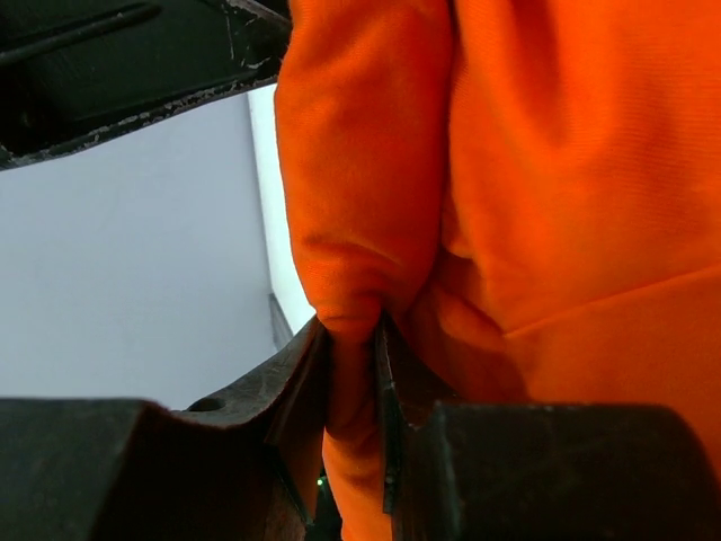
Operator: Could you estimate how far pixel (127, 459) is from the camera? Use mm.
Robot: 35 millimeters.
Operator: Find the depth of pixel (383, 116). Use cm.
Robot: 11.0 centimeters.
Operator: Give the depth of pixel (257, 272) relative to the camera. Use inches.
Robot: 22.7 inches.
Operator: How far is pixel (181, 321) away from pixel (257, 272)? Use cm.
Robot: 11.5 centimeters.
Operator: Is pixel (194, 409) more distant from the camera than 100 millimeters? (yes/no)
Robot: No.
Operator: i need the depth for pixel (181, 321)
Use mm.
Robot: 568 millimeters.
